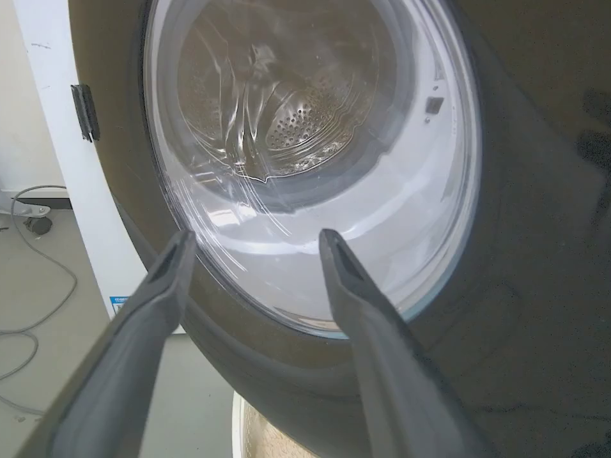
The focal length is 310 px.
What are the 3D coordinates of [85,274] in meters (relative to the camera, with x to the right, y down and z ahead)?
(-0.572, 0.122, 0.744)

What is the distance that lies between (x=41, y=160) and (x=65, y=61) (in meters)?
0.761

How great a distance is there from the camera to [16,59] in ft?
2.226

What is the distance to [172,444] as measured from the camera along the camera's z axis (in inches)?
18.85

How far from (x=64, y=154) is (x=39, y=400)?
1.498ft

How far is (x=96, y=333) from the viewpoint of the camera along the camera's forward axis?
2.028ft

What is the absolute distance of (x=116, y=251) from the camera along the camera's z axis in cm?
46.9

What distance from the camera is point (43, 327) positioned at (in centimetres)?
60.8

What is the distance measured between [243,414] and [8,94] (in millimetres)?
1003

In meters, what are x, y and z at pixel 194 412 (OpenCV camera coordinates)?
(-0.192, 0.319, 0.523)

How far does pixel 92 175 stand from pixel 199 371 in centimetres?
40.9

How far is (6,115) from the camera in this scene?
29.37 inches

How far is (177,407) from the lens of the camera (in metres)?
0.524

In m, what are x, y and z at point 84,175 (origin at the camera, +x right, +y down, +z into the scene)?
(-0.303, -0.073, 0.388)

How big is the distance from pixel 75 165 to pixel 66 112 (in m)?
0.071

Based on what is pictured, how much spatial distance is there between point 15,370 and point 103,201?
0.431m

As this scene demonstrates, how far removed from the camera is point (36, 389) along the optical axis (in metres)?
0.507

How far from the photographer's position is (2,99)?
722 mm
